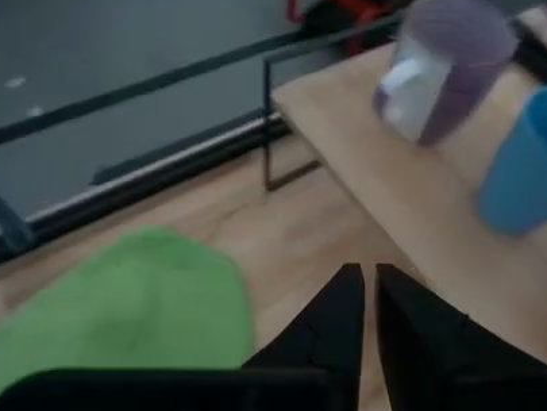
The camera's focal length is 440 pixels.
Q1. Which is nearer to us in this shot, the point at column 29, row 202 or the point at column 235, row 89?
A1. The point at column 29, row 202.

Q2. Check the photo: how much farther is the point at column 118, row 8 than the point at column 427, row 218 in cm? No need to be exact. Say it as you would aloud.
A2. One hundred eighty-seven centimetres.

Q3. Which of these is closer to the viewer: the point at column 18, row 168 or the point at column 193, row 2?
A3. The point at column 18, row 168.

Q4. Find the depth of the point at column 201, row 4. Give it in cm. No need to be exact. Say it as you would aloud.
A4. Two hundred thirty centimetres.

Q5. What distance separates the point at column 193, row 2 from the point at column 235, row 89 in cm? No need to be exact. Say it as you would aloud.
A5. Sixty-eight centimetres.

